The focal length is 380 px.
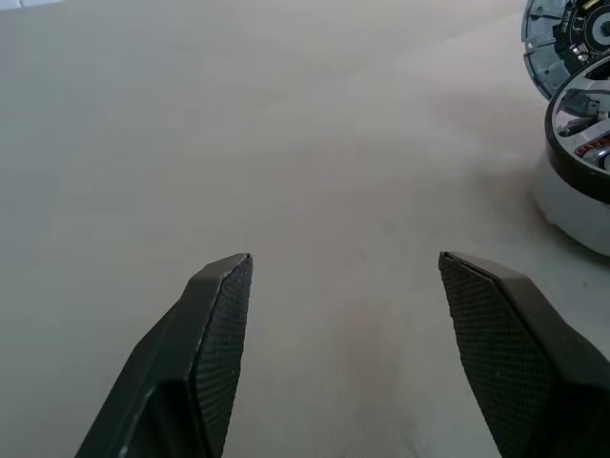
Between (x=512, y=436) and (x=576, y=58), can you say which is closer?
(x=512, y=436)

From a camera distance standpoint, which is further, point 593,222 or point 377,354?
point 593,222

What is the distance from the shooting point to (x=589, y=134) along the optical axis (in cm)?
17.0

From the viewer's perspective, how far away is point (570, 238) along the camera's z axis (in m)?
0.170

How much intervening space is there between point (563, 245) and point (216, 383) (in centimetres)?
16.7

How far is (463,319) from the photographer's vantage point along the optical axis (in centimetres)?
8.8

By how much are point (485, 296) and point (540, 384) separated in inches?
0.80

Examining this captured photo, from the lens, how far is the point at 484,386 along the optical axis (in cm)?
7.8

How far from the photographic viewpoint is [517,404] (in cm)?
6.6

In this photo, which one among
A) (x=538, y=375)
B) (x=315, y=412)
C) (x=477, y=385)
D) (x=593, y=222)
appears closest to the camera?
(x=538, y=375)

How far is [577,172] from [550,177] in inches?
0.80

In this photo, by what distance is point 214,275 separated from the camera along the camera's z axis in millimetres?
79

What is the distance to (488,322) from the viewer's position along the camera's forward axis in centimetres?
7.5

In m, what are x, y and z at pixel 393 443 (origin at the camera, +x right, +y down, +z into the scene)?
(0.025, 0.062, 0.108)

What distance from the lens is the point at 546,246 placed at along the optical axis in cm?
16.6

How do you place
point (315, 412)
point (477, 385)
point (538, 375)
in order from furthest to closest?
point (315, 412) → point (477, 385) → point (538, 375)

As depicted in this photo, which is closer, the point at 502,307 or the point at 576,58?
the point at 502,307

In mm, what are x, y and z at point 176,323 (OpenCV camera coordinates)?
(-23, 17, 66)

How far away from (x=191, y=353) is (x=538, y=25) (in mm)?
210

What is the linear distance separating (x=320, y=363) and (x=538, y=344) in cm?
7.5

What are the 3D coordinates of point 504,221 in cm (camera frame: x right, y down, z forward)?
(9.5, -0.4, 17.7)

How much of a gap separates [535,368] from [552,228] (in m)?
0.140

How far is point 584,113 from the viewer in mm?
183
